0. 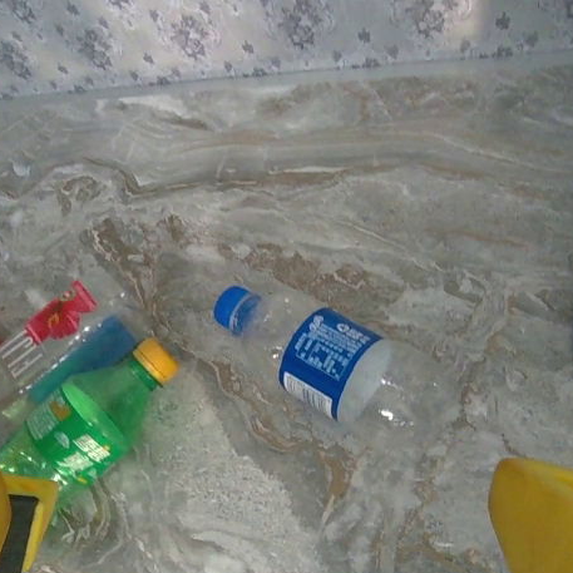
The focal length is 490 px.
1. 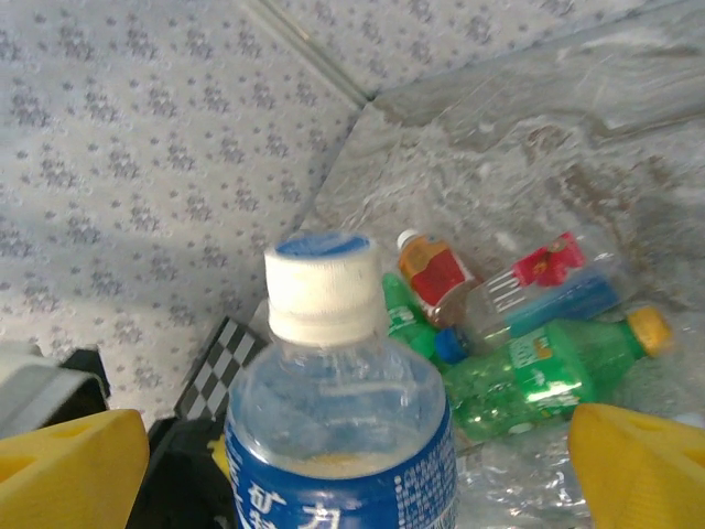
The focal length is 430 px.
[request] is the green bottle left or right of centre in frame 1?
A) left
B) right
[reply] B
